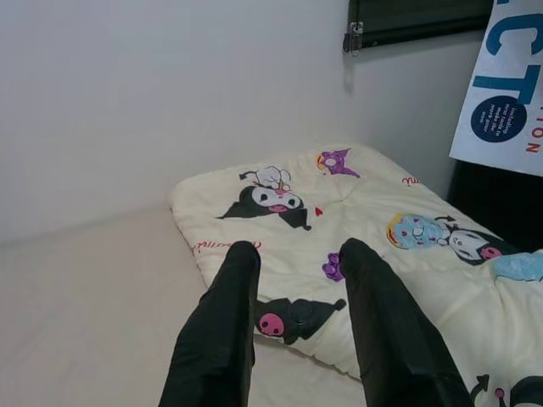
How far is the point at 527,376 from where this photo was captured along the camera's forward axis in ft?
1.379

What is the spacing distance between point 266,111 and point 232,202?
0.873 ft

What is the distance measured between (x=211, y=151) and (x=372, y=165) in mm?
436

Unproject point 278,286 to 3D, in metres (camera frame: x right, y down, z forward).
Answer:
(0.009, 0.146, 0.611)

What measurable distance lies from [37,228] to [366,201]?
2.623 ft

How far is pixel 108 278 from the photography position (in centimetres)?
72.2

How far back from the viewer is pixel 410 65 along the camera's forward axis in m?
1.018

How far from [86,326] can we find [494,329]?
661 mm

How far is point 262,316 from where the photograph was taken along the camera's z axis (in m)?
0.533

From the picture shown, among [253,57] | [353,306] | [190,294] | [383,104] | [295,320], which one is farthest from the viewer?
[383,104]

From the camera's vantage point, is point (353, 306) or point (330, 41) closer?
point (353, 306)

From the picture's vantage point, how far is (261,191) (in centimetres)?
86.3

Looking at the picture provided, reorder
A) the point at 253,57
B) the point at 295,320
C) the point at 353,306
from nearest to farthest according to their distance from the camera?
the point at 353,306 → the point at 295,320 → the point at 253,57

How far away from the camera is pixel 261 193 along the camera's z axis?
859mm

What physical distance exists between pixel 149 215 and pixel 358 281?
0.876 m

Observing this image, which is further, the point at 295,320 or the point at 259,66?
the point at 259,66

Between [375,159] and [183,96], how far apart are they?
53.4 cm

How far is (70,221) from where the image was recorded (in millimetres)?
858

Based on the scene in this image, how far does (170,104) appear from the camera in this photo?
2.661 ft

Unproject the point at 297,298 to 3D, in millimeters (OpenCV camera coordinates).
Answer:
(37, 149, 543)

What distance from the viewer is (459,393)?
0.061 metres

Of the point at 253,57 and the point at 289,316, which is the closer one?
the point at 289,316

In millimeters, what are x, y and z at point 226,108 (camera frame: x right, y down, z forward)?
(-117, -235, 867)
